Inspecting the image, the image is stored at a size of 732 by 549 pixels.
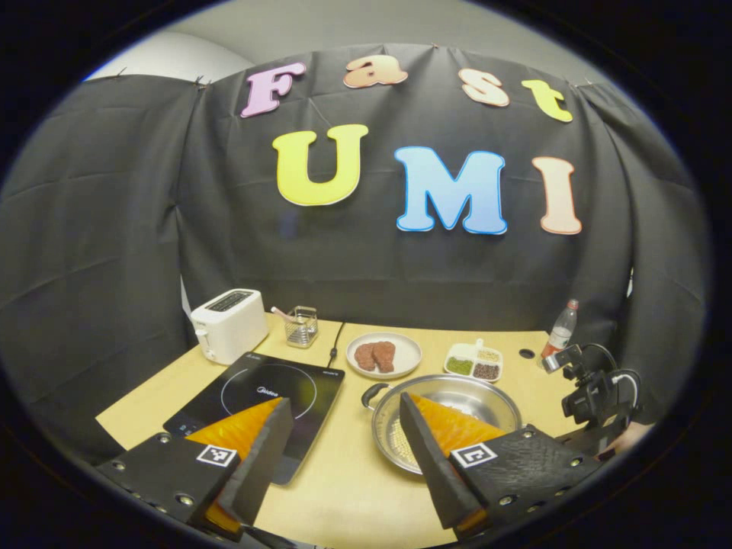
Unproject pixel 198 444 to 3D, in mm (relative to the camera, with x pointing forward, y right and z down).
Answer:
(65, -76, 90)

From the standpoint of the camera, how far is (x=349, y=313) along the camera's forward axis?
885 mm

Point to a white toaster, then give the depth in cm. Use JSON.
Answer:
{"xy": [229, 324], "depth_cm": 55.4}

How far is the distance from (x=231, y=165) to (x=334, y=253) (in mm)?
595

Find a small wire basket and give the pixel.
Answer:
(301, 325)

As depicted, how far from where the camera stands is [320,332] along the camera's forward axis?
0.79 metres

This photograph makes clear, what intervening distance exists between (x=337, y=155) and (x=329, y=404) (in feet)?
2.60

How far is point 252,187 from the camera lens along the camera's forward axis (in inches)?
31.15

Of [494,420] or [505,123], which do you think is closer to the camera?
[494,420]

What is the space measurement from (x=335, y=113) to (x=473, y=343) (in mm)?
989

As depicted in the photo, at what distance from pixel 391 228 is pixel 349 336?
0.42 meters

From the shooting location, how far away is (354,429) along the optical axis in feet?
1.29

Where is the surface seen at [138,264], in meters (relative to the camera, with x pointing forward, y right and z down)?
(0.659, -0.907, -0.054)

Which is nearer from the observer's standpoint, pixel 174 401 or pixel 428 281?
pixel 174 401

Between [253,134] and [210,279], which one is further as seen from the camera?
[210,279]

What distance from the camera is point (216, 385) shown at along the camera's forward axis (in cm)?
41.6

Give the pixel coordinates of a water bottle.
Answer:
(560, 330)

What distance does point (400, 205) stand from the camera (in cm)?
73.6

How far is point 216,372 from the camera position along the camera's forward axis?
0.52 m

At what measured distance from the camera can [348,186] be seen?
73.3cm
